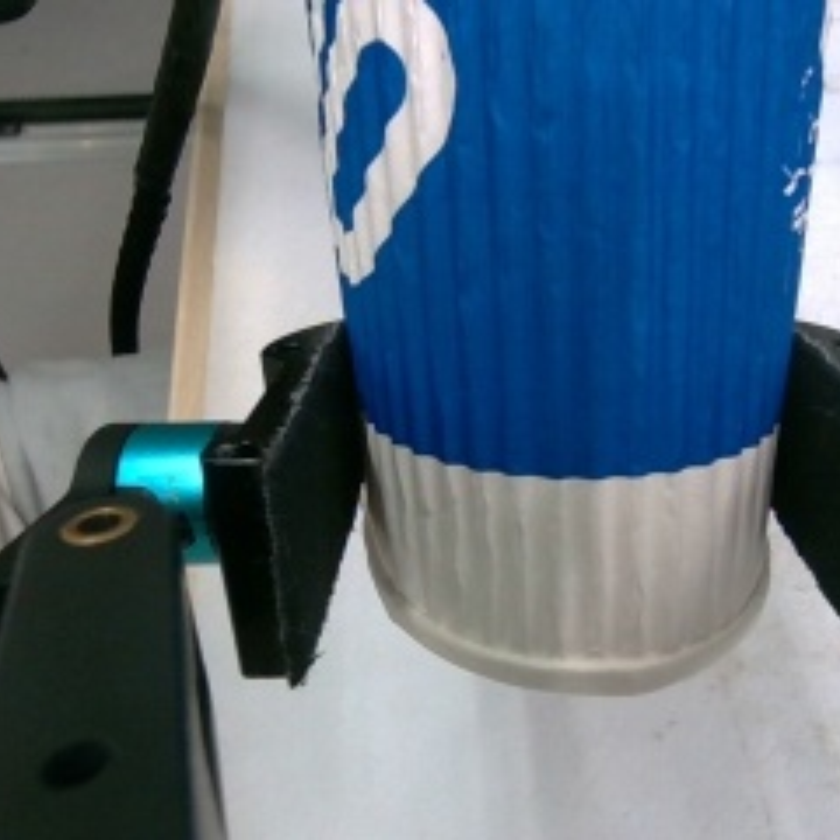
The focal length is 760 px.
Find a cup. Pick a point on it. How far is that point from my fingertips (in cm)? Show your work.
Where the fingertips would meet: at (561, 462), depth ≈ 11.2 cm
Cup: at (565, 264), depth ≈ 7.4 cm
Forward = object depth - fingertip depth = 7.4 - 11.2 = -3.8 cm
Right of the fingertips ≈ -0.3 cm
Down from the fingertips ≈ -2.2 cm
Straight-line distance = √(forward² + right² + down²) = √((-3.8)² + (-0.3)² + (-2.2)²) = 4.4 cm
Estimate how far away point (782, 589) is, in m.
0.220
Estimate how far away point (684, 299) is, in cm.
7.7
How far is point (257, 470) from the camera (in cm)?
7.5
